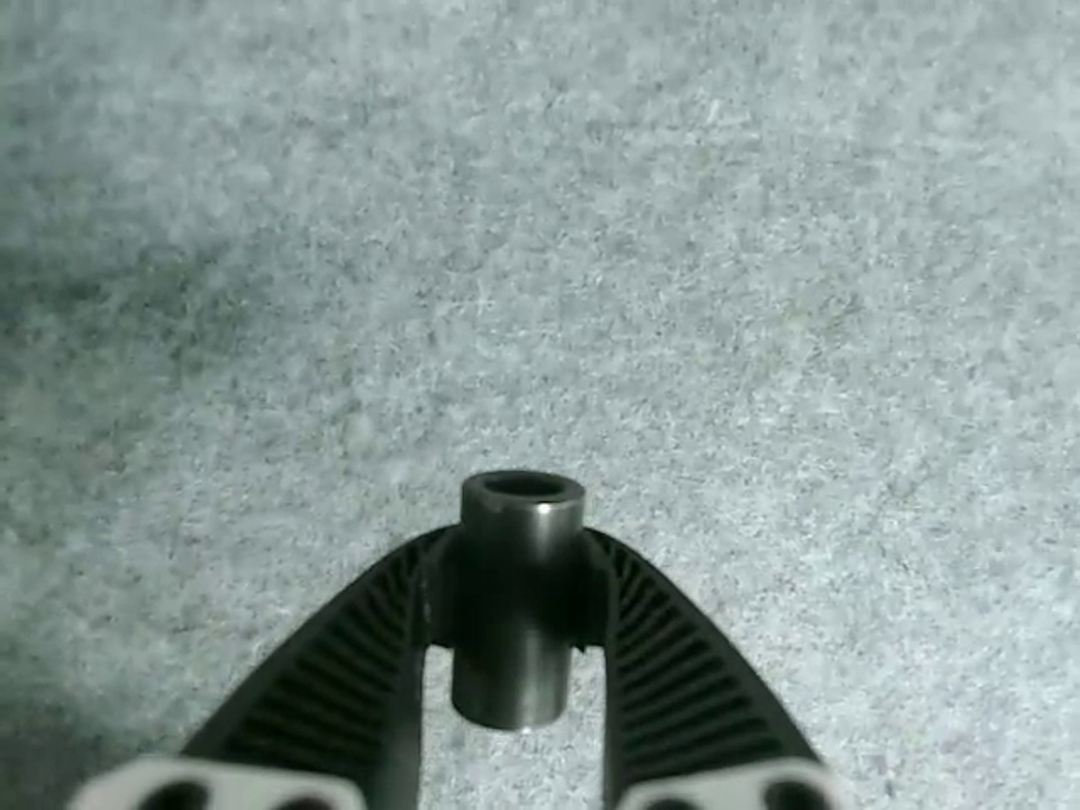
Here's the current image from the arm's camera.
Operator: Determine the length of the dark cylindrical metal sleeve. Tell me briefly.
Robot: It comes to about 41 mm.
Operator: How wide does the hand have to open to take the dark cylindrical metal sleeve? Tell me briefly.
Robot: Just about 18 mm.
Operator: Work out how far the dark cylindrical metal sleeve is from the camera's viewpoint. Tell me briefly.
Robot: The camera is 118 mm from the dark cylindrical metal sleeve.
